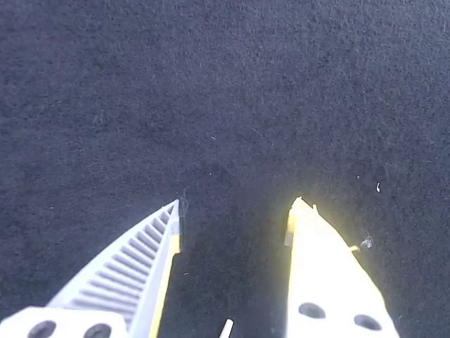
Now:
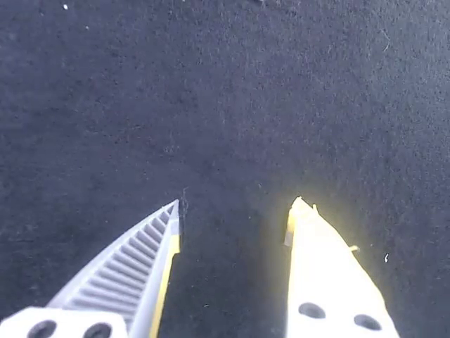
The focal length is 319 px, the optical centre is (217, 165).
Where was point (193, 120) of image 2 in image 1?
[119, 83]
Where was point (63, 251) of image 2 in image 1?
[13, 246]
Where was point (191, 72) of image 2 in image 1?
[103, 31]
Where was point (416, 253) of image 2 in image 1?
[413, 176]
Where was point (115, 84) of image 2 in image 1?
[21, 61]
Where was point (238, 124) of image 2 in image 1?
[172, 77]
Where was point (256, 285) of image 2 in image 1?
[237, 242]
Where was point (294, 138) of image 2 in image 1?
[241, 79]
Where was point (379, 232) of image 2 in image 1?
[364, 162]
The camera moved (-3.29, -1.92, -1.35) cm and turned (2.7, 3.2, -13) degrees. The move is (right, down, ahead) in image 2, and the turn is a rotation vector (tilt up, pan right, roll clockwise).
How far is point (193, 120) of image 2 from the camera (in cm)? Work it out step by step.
In image 1: (119, 83)
Lens distortion: small
With the camera's turn undone = (119, 83) rotated by (-2.7, -3.2, 13) degrees = (120, 76)
Shift in x = 120 − 193 = -73 px
Pixels from centre = 120 − 217 = -97 px
Depth = (focal length × move right − pixels from centre × move ahead) / shift = (319 × (-3.29) − (-97) × (-1.35)) / (-73) = (-1049.51 − 130.95) / (-73) = -1180.46 / (-73) = 16.2 cm
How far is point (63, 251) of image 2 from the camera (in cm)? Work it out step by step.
In image 1: (13, 246)
Lens distortion: small
With the camera's turn undone = (13, 246) rotated by (-2.7, -3.2, 13) degrees = (-31, 213)
Shift in x = -31 − 63 = -94 px
Pixels from centre = -31 − 217 = -248 px
Depth = (focal length × move right − pixels from centre × move ahead) / shift = (319 × (-3.29) − (-248) × (-1.35)) / (-94) = (-1049.51 − 334.8) / (-94) = -1384.31 / (-94) = 14.7 cm
